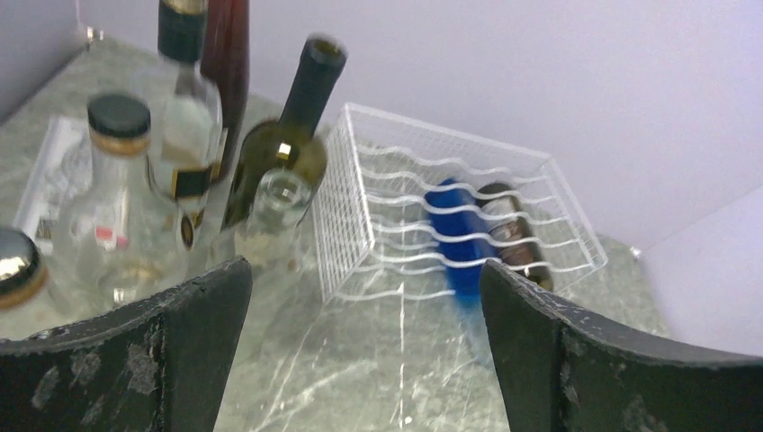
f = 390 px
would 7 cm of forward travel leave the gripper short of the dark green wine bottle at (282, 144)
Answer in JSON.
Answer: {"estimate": true}
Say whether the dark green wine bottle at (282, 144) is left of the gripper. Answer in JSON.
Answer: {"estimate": true}
